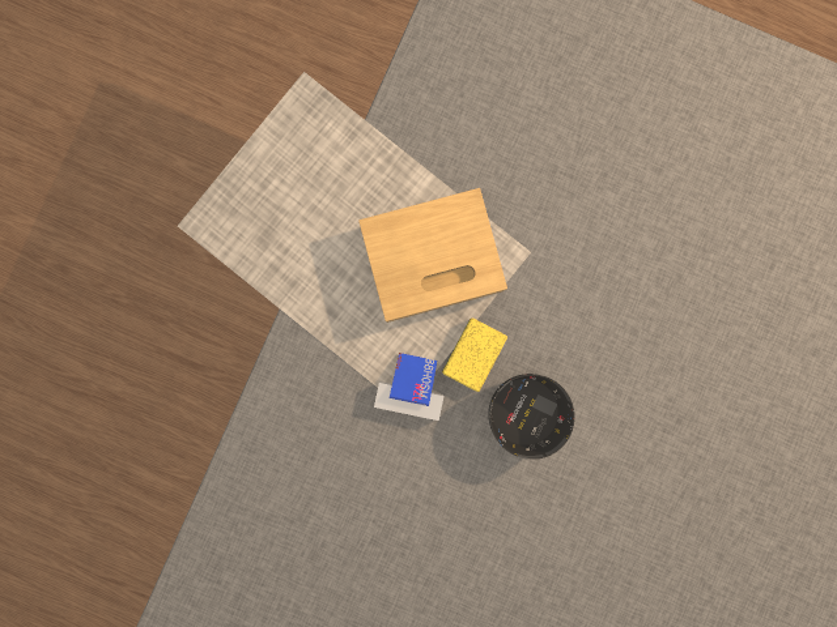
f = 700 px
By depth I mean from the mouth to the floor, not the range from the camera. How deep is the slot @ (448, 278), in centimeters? 1.8 cm
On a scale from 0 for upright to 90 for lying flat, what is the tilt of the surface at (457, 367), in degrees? 89°
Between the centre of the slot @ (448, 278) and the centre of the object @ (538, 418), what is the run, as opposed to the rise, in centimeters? 22.1 cm
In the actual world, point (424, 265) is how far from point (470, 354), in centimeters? 14.3 cm
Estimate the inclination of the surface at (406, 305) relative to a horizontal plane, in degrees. 0°
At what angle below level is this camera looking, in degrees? 88°
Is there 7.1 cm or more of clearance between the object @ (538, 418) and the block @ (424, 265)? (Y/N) Y
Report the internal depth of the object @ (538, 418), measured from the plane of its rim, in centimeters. 6.4 cm
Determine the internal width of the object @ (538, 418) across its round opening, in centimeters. 11.2 cm
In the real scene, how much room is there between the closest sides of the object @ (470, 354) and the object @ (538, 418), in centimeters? 1.9 cm
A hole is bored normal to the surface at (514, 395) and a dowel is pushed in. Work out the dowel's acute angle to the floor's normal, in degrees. 0°
